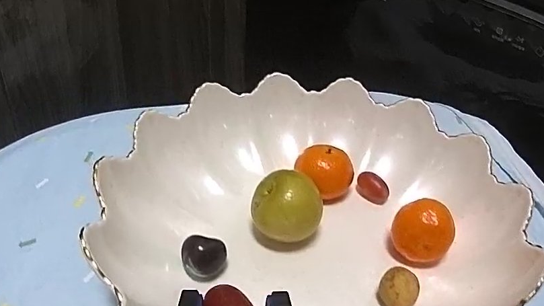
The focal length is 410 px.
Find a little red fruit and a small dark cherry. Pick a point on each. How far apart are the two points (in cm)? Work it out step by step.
Little red fruit: pixel (373, 187), depth ~ 31.0 cm
Small dark cherry: pixel (204, 257), depth ~ 25.2 cm
Difference in the image plane ~ 13.5 cm
Depth difference = 31.0 - 25.2 = 5.8 cm
Straight-line distance = sqrt(difference in the image plane**2 + depth difference**2) = sqrt(13.5**2 + 5.8**2) = 14.7 cm
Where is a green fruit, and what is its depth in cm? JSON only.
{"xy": [286, 206], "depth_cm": 25.8}
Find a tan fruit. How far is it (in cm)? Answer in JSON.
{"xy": [397, 290], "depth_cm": 23.0}
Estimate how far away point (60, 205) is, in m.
0.319
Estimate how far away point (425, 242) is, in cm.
24.8
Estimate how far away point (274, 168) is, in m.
0.339
